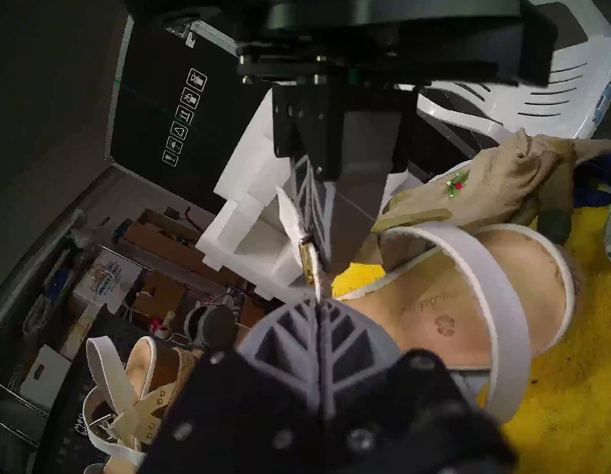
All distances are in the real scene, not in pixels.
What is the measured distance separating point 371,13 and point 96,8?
359.7cm

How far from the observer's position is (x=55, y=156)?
8.283 feet

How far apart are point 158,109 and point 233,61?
1.327 ft

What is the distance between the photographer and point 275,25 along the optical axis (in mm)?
72

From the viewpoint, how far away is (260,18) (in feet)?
0.254

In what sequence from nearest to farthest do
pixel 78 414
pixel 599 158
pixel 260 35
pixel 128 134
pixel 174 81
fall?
pixel 260 35 → pixel 599 158 → pixel 78 414 → pixel 174 81 → pixel 128 134

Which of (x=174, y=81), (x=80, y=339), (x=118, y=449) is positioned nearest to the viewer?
(x=118, y=449)

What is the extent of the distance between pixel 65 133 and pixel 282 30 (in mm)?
3761

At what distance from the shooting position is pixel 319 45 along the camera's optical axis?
3.16 inches

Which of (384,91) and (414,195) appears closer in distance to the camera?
(384,91)

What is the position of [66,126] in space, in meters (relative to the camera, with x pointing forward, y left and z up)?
(2.613, 2.514, 1.120)

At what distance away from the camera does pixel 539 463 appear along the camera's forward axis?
0.317ft

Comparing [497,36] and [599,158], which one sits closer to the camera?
[497,36]

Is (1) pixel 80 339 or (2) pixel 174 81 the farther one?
(1) pixel 80 339

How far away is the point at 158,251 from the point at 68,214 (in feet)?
2.859

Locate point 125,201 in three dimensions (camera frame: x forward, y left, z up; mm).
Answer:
(2779, 1811, 342)

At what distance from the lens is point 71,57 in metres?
2.231

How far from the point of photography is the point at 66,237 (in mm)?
1888

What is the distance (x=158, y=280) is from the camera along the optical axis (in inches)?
82.65

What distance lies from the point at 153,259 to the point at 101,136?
5.431 ft

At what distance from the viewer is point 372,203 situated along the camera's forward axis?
0.110 m

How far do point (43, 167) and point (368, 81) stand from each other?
3495 millimetres

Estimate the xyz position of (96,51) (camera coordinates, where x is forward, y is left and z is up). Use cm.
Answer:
(246.8, 215.9, 187.1)
